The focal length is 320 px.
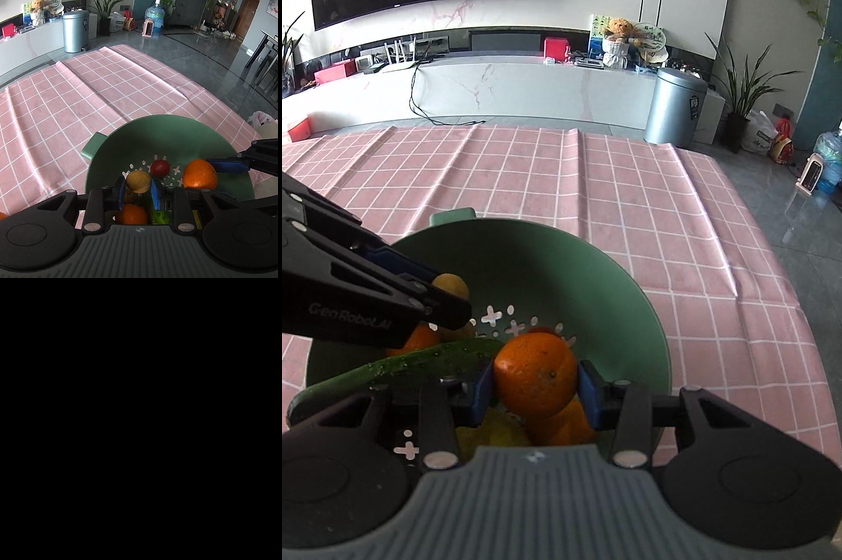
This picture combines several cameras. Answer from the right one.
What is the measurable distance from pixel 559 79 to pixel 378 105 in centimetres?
101.8

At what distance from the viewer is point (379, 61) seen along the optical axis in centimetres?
138.2

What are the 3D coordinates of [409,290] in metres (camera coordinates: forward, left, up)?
(0.115, 0.059, -0.004)

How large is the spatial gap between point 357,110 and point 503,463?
206.9 cm

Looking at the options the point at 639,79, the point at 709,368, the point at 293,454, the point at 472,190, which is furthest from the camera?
the point at 639,79

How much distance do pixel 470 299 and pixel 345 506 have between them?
216 millimetres

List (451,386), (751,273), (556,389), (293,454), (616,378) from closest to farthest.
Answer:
(293,454)
(451,386)
(556,389)
(616,378)
(751,273)

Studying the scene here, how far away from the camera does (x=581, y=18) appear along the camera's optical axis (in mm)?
1327

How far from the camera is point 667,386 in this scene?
0.147 metres

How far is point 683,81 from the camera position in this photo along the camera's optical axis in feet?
3.839

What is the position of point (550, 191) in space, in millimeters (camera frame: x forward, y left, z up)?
(383, 13, 107)

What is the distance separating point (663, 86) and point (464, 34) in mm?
1146

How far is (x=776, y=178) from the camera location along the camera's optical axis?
151.3 centimetres

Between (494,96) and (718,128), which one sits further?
(718,128)

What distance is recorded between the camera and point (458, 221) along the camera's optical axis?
0.683ft

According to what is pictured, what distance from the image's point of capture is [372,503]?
37 millimetres

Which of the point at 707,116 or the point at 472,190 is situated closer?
the point at 472,190

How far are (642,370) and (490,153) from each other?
0.385 meters

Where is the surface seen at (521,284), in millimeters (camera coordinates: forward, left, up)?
(243, 31, -3)

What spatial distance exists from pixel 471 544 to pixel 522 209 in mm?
343

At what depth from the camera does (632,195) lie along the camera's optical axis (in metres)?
0.399

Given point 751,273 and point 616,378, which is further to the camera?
point 751,273

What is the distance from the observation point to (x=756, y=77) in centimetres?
137.3
